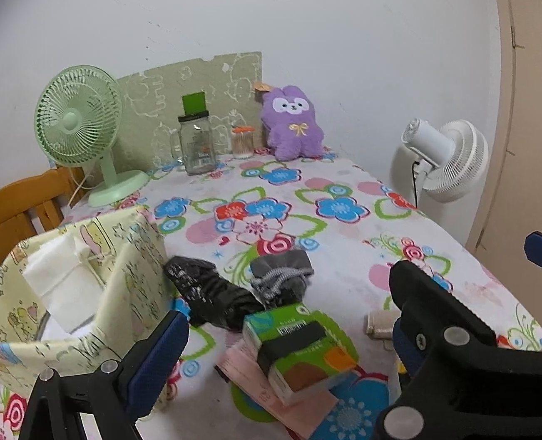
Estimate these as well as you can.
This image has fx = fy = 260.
farther from lens, pixel (119, 207) or pixel (375, 40): pixel (375, 40)
camera depth of pixel (431, 214) (centimetres): 100
pixel (461, 248) depth (from camera) (centimetres): 27
foreground pick, pixel (71, 233) vs pixel (196, 182): pixel (71, 233)
